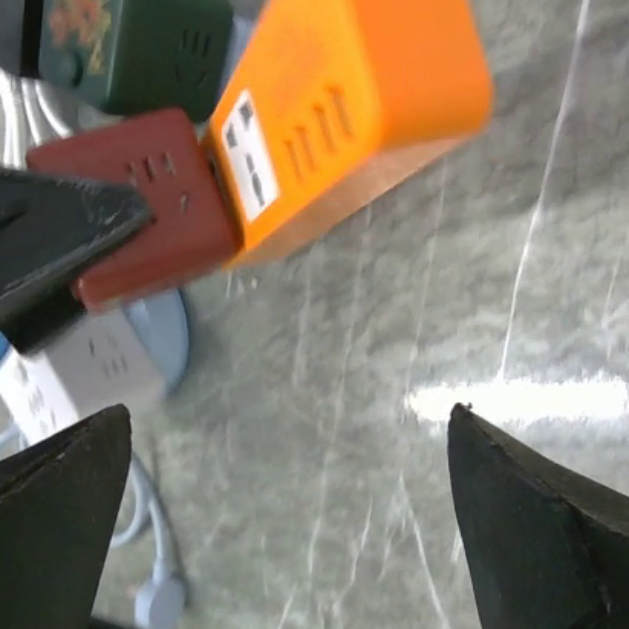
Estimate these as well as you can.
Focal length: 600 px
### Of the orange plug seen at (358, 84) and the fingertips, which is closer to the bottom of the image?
the fingertips

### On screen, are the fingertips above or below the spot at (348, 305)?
below

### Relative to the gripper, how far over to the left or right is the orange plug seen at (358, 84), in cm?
1.6 to the right

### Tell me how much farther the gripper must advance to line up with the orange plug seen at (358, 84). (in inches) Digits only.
1.6

